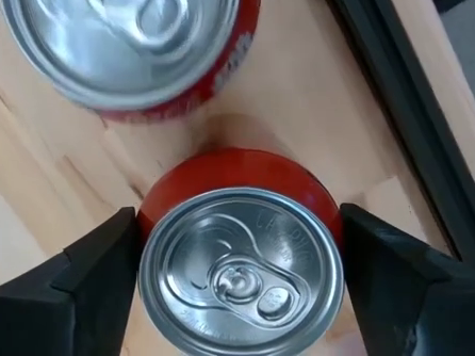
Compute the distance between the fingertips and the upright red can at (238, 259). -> Approx. 2.6 centimetres.
